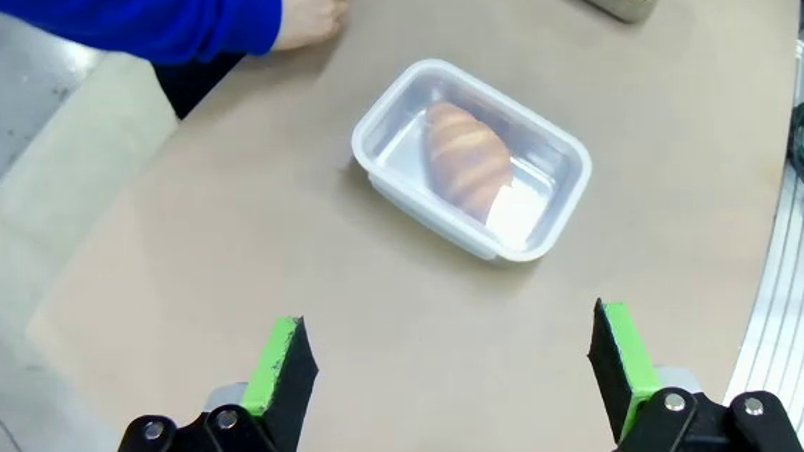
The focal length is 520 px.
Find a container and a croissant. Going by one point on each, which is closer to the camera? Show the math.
Container: at (416, 153), depth ≈ 49.5 cm
Croissant: at (471, 170), depth ≈ 44.9 cm
Depths: 44.9 < 49.5
Closer: croissant
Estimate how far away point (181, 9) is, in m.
0.382
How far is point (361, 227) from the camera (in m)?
0.456
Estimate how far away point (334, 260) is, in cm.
43.9
